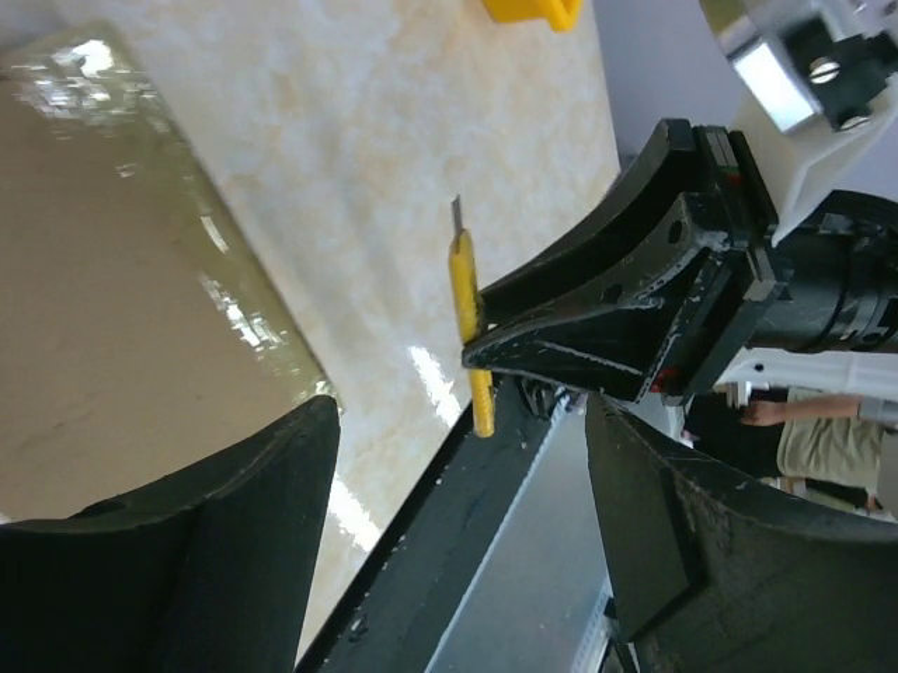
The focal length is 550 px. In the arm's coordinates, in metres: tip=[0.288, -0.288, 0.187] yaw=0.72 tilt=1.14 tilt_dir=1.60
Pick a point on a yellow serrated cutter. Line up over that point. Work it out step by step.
Yellow serrated cutter: at (463, 272)
Going straight down, the gripper lands at: (197, 364)
Offset right in the picture ≈ 0.062 m
Offset up in the picture ≈ 0.039 m
Picture right, in the arm's axes = (cos(yaw), sin(yaw)) = (cos(0.72), sin(0.72)) = (0.752, 0.659)
Picture up, in the arm's axes = (-sin(yaw), cos(yaw)) = (-0.659, 0.752)
Move = offset right × picture right + offset up × picture up = 0.062 × (0.752, 0.659) + 0.039 × (-0.659, 0.752) = (0.021, 0.070) m
Target = tip + move = (0.288, -0.288) + (0.021, 0.070) = (0.309, -0.218) m
Distance to move = √(0.021² + 0.070²) = 0.073 m
Already lined up (within 0.02 m)? 0.073 ≥ 0.02, so no
